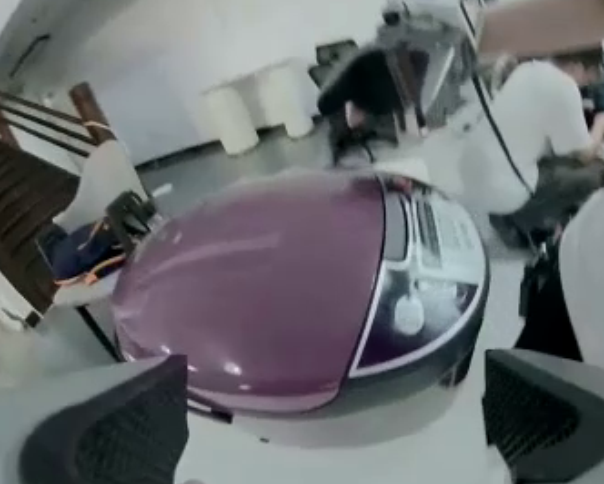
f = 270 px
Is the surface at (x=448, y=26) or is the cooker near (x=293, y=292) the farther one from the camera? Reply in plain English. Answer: Of the two, the surface at (x=448, y=26) and the cooker near (x=293, y=292), the farther is the surface at (x=448, y=26).
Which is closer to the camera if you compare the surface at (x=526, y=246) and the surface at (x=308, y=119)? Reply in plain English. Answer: When the surface at (x=526, y=246) and the surface at (x=308, y=119) are compared by distance to the camera, the closer is the surface at (x=526, y=246).
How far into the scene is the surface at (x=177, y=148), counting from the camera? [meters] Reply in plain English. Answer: The surface at (x=177, y=148) lies at roughly 3.596 m from the camera.
